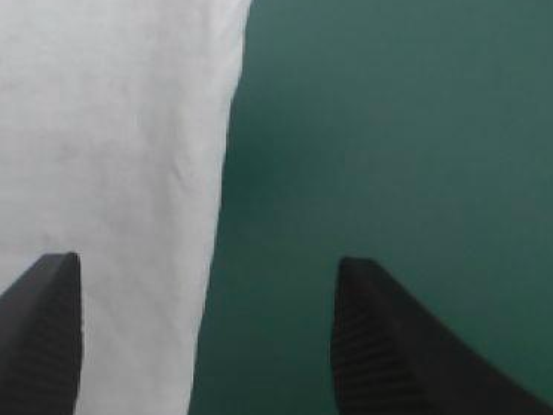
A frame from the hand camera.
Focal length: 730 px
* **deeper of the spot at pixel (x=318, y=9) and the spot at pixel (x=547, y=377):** The spot at pixel (x=547, y=377).
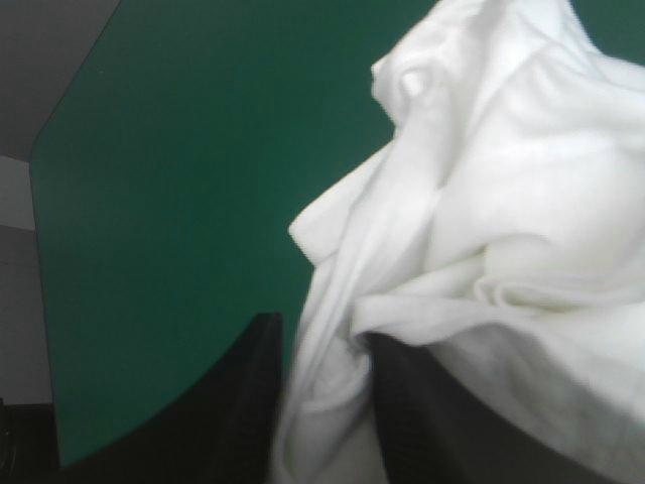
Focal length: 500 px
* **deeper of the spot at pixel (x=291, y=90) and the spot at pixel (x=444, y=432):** The spot at pixel (x=291, y=90).
